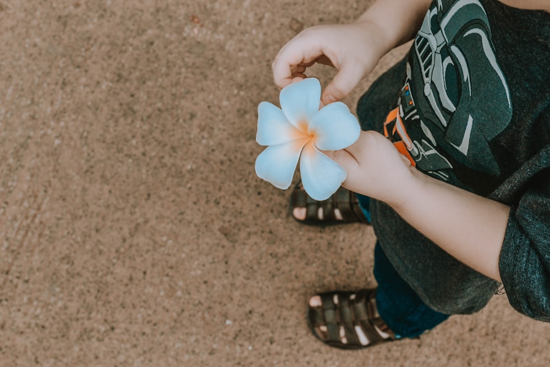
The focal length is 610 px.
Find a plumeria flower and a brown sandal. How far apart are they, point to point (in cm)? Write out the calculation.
Plumeria flower: at (304, 140), depth ≈ 44.9 cm
Brown sandal: at (348, 320), depth ≈ 89.8 cm
Offset in the image plane ≈ 25.1 cm
Depth offset = 89.8 − 44.9 = 44.9 cm
Straight-line distance = √(offset in the image plane² + depth offset²) = √(25.1² + 44.9²) = 51.4 cm
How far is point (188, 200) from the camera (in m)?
0.948
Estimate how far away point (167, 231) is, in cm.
93.7
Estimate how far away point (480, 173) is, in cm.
54.9
